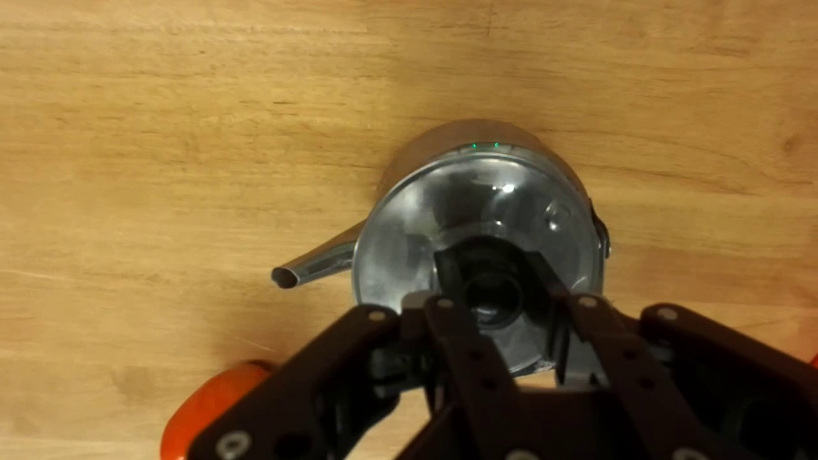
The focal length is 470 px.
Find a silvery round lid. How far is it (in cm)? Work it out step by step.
Position in the image: (495, 192)
Edge pixels: (359, 236), (591, 212)
Apparent size = √((591 - 359)² + (236 - 212)²) = 233 px
Actual size ≈ 8.6 cm
Distance from the camera = focal length × actual size / apparent size = 470 × 8.6 / 233 = 17.3 cm
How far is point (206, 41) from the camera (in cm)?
24.5
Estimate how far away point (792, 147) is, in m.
0.271
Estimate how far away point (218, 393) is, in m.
0.281
